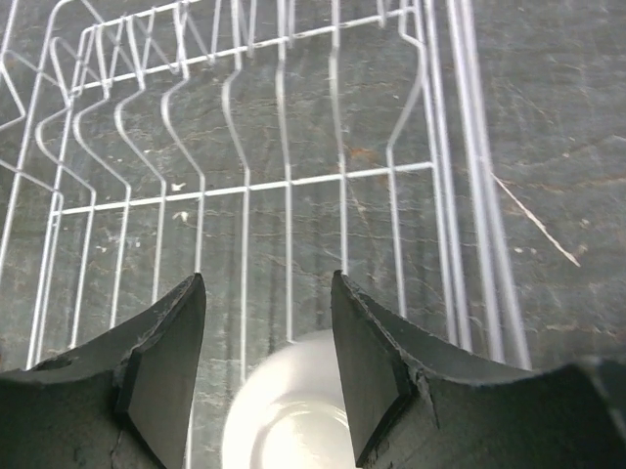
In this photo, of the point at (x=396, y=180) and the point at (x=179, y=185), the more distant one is the point at (x=179, y=185).
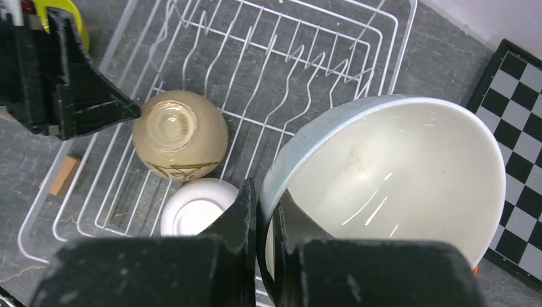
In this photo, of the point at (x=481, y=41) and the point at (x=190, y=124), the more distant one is the point at (x=481, y=41).
